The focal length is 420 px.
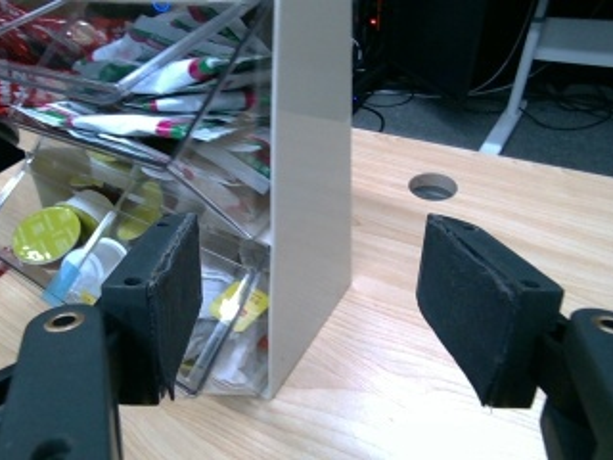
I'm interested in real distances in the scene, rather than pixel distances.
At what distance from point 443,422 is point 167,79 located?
264 mm

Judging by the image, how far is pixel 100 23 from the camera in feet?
0.75

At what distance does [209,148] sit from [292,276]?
0.11 meters

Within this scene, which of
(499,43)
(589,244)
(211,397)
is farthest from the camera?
(499,43)

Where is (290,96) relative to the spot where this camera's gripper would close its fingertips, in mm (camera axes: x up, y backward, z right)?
(70, -84, -9)

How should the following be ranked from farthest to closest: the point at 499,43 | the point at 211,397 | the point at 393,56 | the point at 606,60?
the point at 393,56 → the point at 499,43 → the point at 606,60 → the point at 211,397

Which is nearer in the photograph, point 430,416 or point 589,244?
point 430,416

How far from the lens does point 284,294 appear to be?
0.846 ft

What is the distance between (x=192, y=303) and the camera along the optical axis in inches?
3.60

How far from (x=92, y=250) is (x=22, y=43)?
13.9cm

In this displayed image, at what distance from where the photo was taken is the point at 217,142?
182 millimetres

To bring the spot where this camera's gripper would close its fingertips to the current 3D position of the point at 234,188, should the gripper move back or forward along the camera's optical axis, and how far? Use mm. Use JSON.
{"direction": "forward", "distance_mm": 91}

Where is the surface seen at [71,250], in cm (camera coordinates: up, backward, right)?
(-1.6, -31.2, -18.3)

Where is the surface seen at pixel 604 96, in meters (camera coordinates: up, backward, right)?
(0.568, -1.855, 1.264)

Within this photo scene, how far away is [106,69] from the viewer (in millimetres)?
211

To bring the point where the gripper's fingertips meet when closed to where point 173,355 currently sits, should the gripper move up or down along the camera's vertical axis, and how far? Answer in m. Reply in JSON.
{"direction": "down", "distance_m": 0.018}

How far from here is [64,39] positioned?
0.741 feet

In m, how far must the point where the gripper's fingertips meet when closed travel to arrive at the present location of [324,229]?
0.17

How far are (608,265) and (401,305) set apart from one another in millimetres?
178

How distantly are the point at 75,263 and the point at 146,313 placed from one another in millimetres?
245

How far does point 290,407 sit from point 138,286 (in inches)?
9.88

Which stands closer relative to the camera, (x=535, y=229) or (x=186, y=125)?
(x=186, y=125)

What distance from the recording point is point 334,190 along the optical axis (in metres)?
0.28

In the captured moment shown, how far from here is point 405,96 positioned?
204.0cm

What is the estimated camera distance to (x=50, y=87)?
207 mm

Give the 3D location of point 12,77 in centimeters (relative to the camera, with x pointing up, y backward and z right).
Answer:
(8.0, -20.6, -15.4)

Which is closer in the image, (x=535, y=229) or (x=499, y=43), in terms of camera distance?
(x=535, y=229)
